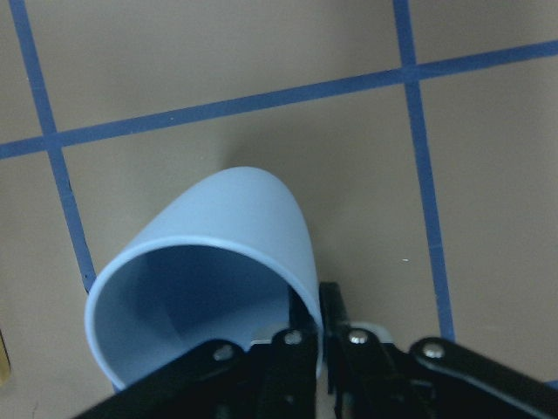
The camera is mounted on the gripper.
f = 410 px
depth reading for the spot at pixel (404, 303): 29.1cm.
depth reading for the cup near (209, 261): 23.1cm.
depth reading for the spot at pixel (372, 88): 26.6cm.
